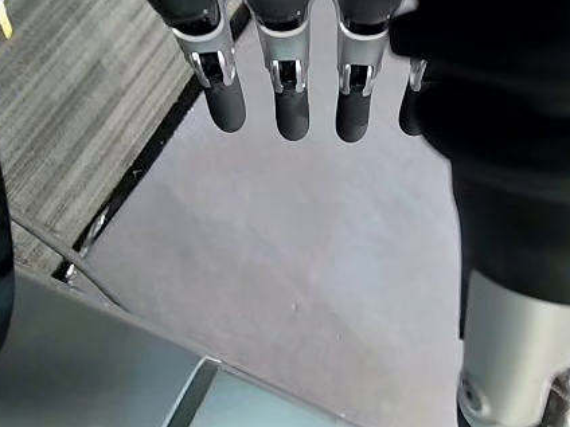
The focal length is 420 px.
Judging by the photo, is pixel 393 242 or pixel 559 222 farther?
pixel 393 242

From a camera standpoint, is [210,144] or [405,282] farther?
[210,144]

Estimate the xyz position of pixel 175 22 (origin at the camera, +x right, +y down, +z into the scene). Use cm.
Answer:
(-2.8, -5.0, 11.6)

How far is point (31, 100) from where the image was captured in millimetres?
746

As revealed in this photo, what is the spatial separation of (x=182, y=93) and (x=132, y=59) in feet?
0.53

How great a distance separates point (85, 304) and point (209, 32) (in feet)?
0.83

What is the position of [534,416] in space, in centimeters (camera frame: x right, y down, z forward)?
(5.4, 4.5, 8.5)

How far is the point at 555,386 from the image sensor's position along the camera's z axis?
7.6 cm

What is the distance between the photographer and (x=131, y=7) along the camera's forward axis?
33.24 inches

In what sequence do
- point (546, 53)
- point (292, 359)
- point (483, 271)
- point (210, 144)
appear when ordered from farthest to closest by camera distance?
point (210, 144), point (292, 359), point (483, 271), point (546, 53)

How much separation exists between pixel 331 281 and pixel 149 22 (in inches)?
24.65

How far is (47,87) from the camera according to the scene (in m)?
0.76

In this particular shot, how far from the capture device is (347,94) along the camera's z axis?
0.17 meters

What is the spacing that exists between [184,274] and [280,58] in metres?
0.76

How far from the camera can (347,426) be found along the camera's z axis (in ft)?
0.83

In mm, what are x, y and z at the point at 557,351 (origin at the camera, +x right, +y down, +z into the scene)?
(48, 24, 68)

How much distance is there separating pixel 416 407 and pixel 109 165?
757 millimetres

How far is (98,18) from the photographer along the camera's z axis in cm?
79.6

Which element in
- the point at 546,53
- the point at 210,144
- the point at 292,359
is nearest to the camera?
the point at 546,53

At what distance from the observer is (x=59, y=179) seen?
0.83 m

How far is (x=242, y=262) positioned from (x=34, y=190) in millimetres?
376

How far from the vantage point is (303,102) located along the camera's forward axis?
18.9 centimetres
